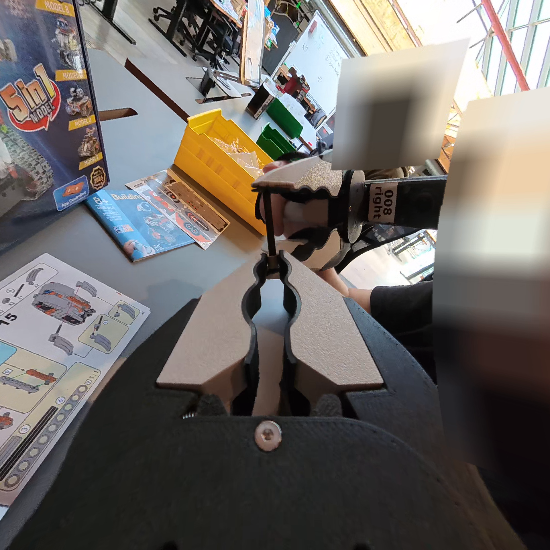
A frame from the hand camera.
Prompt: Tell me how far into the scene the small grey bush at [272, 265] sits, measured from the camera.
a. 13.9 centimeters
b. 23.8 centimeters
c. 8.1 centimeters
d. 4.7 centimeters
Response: a

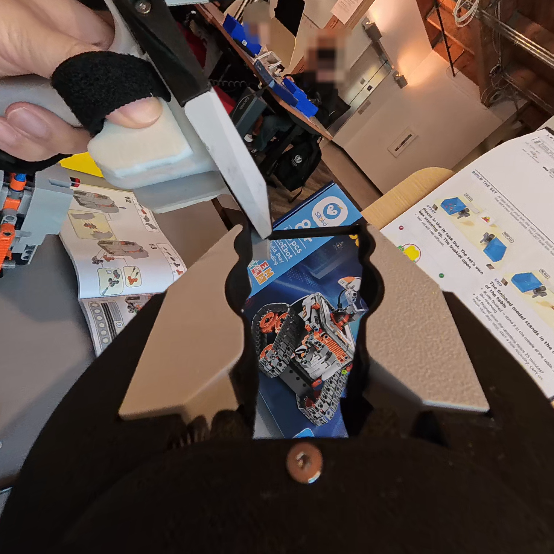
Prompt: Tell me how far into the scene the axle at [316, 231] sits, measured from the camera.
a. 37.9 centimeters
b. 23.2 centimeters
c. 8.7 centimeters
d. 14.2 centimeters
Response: d

